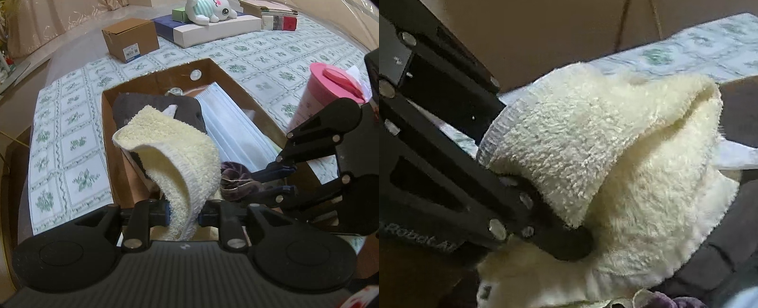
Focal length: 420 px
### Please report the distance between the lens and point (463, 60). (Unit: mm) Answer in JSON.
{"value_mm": 175}

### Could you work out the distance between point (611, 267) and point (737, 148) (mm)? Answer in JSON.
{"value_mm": 91}

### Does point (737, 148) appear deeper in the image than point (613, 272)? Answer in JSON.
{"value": true}

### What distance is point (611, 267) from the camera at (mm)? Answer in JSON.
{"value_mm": 160}

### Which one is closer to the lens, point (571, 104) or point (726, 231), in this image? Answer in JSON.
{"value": "point (571, 104)"}

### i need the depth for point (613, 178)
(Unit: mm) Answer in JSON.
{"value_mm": 153}

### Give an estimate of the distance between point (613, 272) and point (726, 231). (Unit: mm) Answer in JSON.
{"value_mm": 58}

